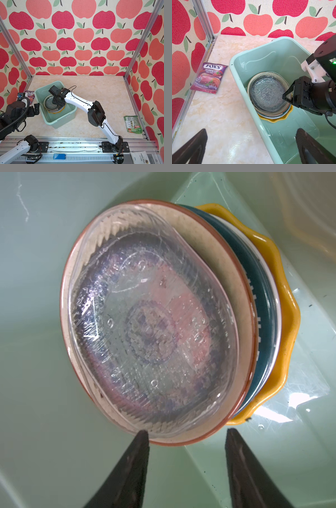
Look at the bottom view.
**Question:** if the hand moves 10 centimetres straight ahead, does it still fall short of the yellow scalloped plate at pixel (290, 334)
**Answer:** nope

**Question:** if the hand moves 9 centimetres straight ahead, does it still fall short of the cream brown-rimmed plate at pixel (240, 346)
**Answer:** nope

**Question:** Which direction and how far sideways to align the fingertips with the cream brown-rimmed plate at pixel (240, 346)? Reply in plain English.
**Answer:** The side offset from the fingertips to the cream brown-rimmed plate at pixel (240, 346) works out to 38 millimetres to the right.

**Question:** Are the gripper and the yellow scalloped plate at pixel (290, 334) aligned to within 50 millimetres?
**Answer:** nope

